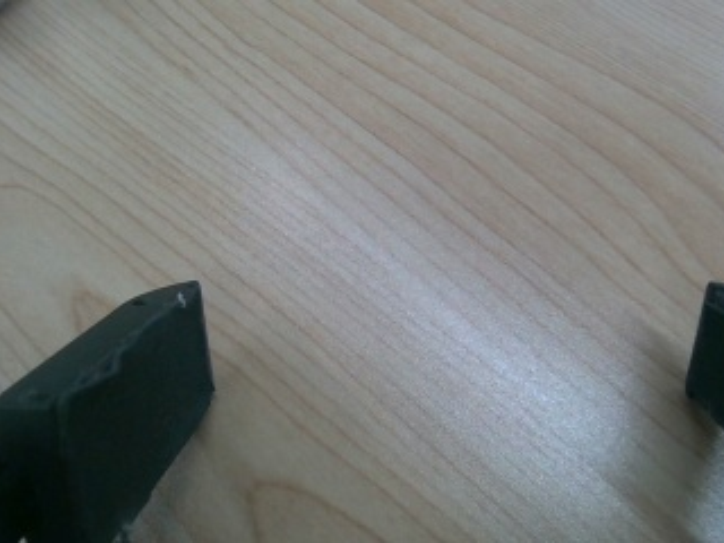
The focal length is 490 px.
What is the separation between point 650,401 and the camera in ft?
0.303

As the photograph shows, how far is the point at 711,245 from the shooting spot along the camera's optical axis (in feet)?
0.346

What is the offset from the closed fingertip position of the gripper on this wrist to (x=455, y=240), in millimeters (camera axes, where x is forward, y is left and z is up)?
(1, -3, 13)

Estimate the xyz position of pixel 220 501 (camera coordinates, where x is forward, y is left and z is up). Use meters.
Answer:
(0.093, 0.026, -0.042)

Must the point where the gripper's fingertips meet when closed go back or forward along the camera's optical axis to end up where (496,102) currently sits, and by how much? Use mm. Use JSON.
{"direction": "forward", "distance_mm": 18}

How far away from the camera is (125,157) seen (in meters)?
0.131

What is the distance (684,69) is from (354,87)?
0.092 meters

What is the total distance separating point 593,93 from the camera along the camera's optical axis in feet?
0.419

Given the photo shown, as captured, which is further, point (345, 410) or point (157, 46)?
point (157, 46)

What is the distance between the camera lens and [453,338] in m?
0.102

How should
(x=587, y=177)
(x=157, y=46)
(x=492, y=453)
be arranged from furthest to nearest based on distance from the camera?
(x=157, y=46) > (x=587, y=177) > (x=492, y=453)

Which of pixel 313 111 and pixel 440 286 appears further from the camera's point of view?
pixel 313 111

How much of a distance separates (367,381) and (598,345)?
48 mm

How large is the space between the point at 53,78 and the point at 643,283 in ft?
0.541

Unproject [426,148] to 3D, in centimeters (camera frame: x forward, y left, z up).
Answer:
(12.4, -1.7, 3.1)

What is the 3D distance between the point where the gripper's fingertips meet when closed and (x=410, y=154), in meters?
0.038

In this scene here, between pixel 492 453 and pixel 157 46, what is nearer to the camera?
pixel 492 453

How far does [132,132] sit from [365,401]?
0.094m

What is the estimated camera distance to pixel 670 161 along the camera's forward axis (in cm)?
11.6

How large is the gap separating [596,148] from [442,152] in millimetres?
39

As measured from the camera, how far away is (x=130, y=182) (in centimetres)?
12.7

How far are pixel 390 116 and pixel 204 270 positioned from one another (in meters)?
0.061

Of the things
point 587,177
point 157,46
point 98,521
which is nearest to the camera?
point 98,521

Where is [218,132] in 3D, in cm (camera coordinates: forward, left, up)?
(13.2, 3.7, 3.6)

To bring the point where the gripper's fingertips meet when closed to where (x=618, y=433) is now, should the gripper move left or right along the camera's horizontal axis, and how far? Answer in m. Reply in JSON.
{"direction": "right", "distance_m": 0.031}

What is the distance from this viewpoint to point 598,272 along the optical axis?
0.105 meters

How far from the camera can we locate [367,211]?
11.7 cm
